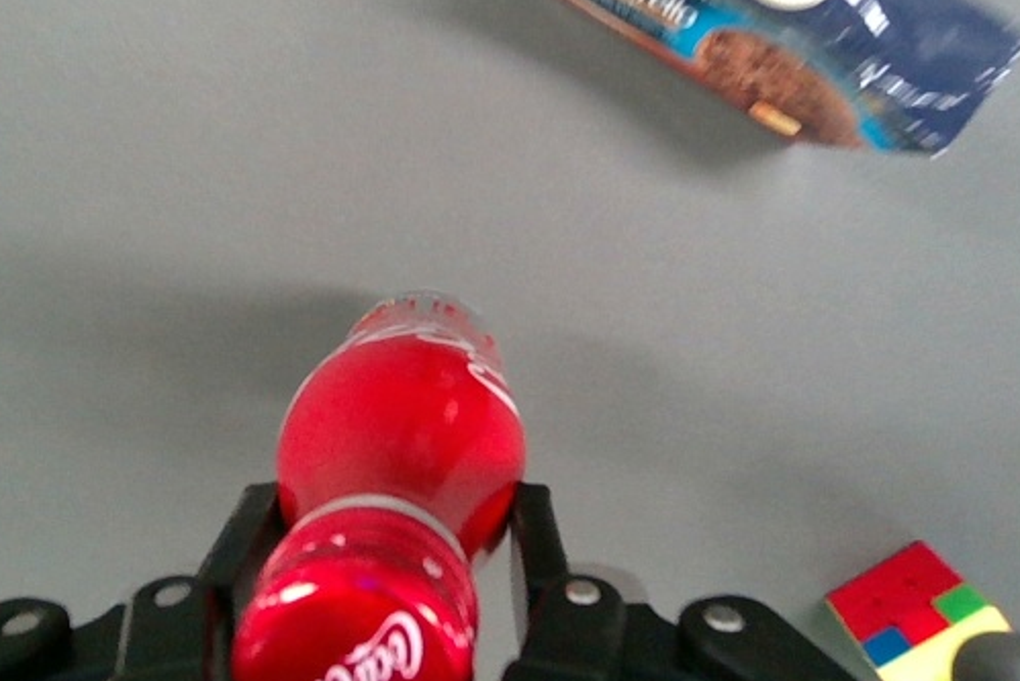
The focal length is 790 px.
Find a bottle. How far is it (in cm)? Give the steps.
Pixel: (401, 452)
Opposite edges: (280, 502), (491, 549)
Apparent size = sqrt((491 - 280)**2 + (549 - 502)**2) = 216 px
Physical size ~ 3.9 cm
Distance from the camera = focal length * physical size / apparent size = 790 * 3.9 / 216 = 14.3 cm
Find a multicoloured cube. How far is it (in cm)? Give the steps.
Pixel: (906, 610)
Opposite edges: (881, 680), (990, 604)
Apparent size = sqrt((990 - 881)**2 + (680 - 604)**2) = 133 px
Physical size ~ 5.7 cm
Distance from the camera = focal length * physical size / apparent size = 790 * 5.7 / 133 = 33.9 cm
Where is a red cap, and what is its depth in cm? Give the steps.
Pixel: (352, 647)
Opposite edges: (238, 625), (475, 625)
Apparent size = 475 - 238 = 237 px
Physical size ~ 3.0 cm
Distance from the camera = focal length * physical size / apparent size = 790 * 3.0 / 237 = 10.0 cm
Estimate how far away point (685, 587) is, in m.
0.40
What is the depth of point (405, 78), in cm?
36.1
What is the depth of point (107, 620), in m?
0.10
